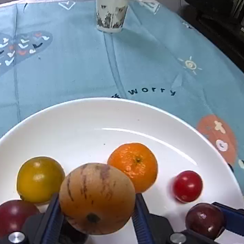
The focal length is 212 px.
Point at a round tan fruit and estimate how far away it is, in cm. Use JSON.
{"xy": [97, 199], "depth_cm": 9.7}
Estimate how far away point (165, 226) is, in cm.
8.9
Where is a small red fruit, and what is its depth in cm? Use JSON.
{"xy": [187, 186], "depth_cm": 17.9}
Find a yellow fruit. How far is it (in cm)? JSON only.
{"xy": [40, 179], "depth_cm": 15.7}
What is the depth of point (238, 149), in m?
0.24
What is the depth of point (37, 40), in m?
0.34
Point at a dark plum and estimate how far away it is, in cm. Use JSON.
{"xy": [204, 221], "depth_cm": 11.6}
